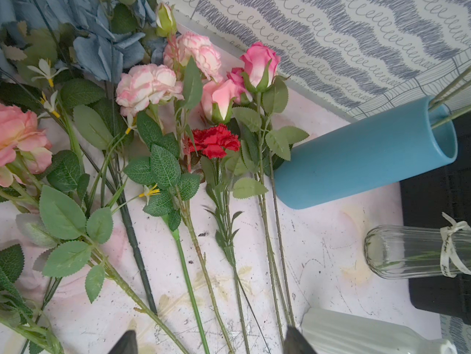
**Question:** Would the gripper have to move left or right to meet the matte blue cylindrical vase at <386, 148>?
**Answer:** right

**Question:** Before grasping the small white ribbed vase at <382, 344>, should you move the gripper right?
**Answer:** yep

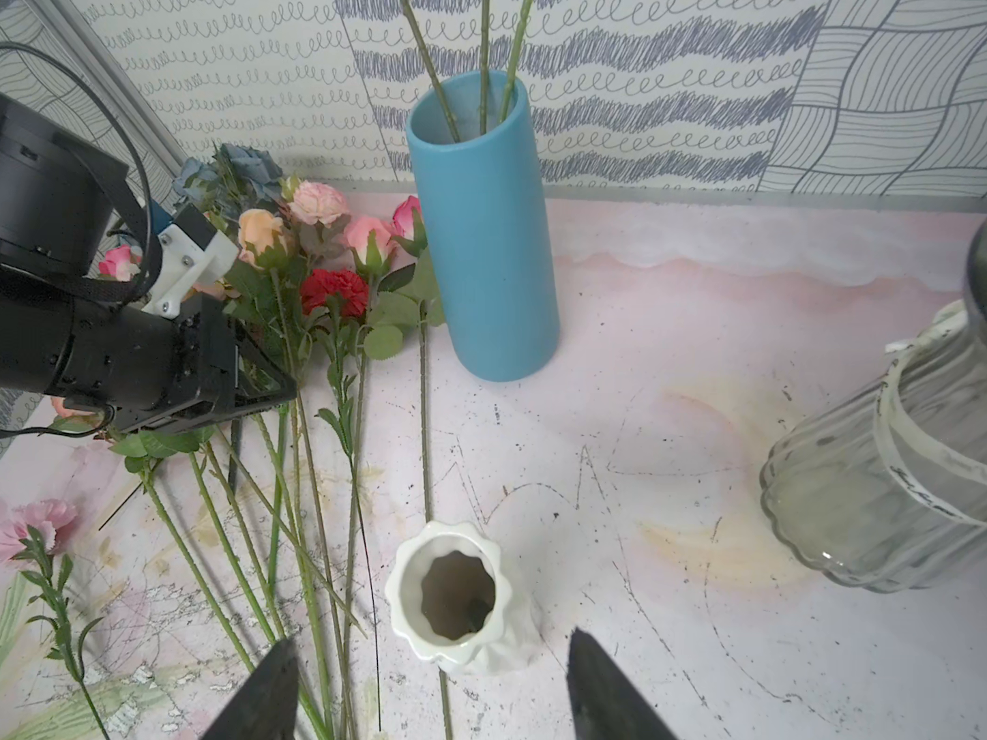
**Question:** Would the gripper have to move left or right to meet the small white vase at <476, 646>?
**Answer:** right

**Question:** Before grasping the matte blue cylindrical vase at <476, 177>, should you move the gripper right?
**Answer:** yep

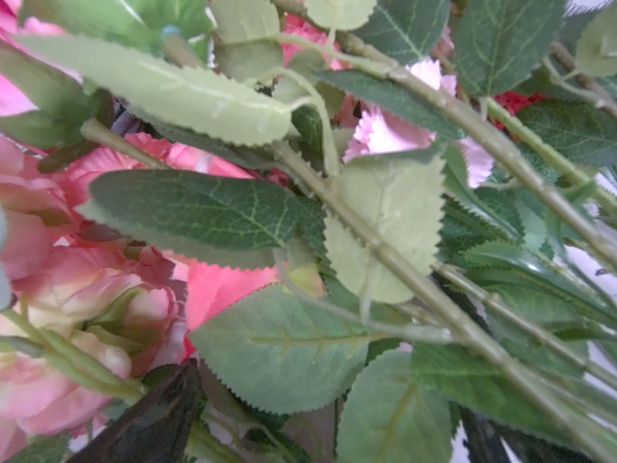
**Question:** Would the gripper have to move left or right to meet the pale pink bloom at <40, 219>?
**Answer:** left

